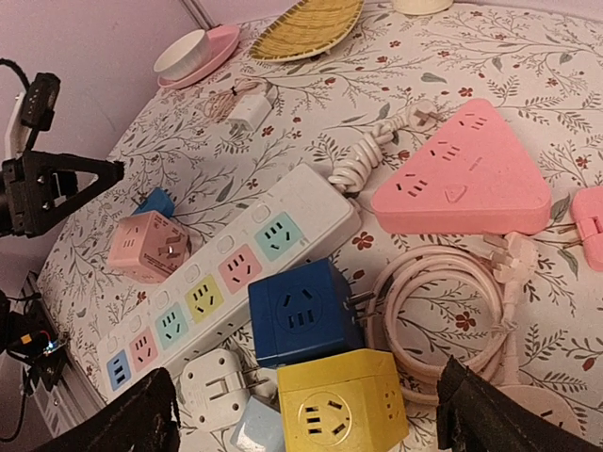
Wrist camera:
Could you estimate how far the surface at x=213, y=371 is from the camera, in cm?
23.6cm, roughly.

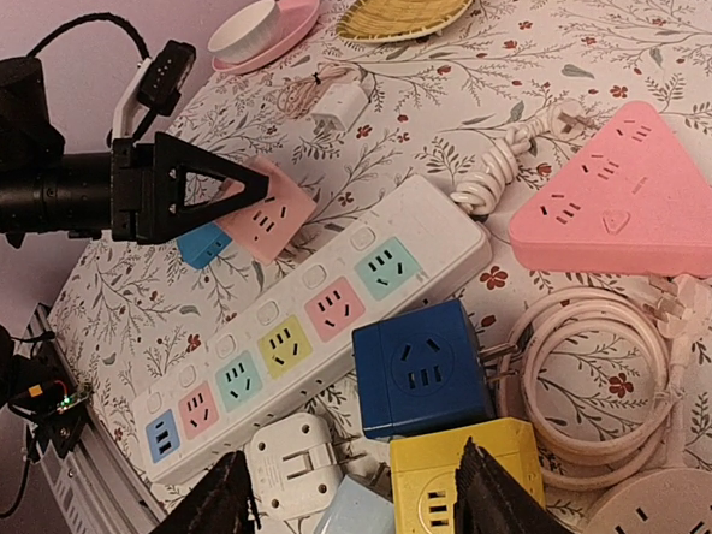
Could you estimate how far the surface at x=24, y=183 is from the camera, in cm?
20.9cm, roughly.

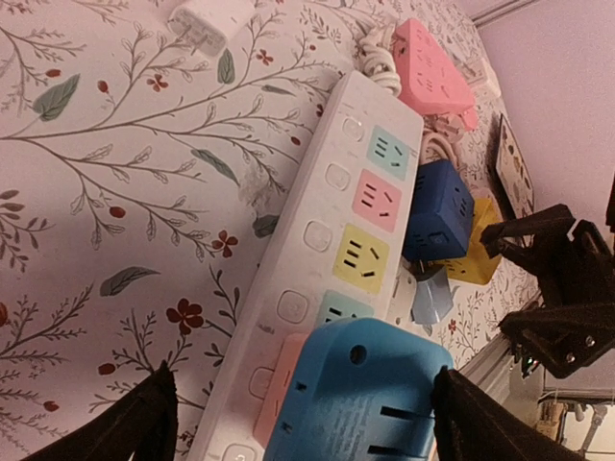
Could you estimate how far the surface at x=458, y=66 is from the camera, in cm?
44.9cm, roughly.

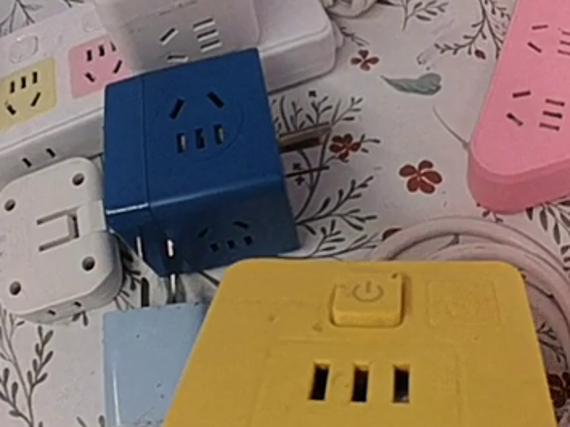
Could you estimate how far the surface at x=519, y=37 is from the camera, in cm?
21.4cm, roughly.

